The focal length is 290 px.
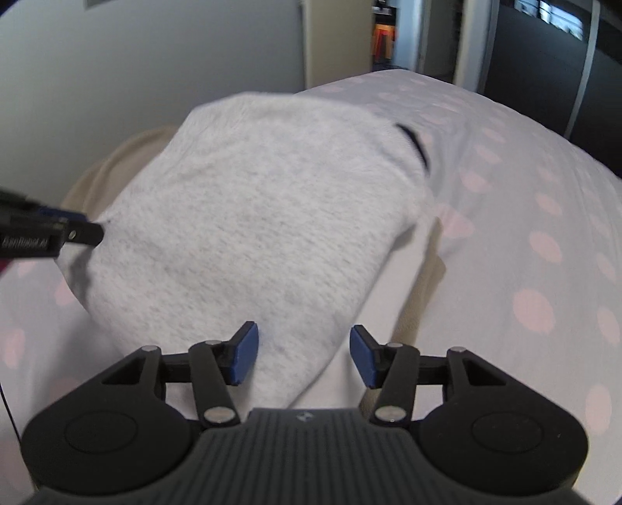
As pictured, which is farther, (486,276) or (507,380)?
(486,276)

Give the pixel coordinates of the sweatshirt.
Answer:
[253,233]

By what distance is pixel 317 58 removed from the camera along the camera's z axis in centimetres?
131.1

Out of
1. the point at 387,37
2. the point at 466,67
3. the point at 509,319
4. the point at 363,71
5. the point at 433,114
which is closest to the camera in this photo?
the point at 509,319

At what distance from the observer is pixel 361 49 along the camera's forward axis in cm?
154.7

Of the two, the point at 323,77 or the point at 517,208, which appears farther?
the point at 323,77

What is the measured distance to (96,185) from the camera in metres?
0.31

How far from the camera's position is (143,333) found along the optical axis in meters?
0.13

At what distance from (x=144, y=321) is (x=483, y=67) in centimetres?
196.1

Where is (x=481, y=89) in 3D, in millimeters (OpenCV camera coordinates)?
(1047, -1058, 1311)

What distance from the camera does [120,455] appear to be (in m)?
0.04

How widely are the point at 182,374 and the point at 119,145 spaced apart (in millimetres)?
1242

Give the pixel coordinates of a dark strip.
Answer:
[416,145]

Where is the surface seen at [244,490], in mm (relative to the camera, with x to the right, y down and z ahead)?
(-11, 37, 34)

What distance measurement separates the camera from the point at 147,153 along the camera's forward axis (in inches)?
13.86

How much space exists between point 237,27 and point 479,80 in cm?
139.6

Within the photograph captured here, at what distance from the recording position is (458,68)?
129.8 centimetres

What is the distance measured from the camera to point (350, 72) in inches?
63.06

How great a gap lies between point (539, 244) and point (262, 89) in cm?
138.7
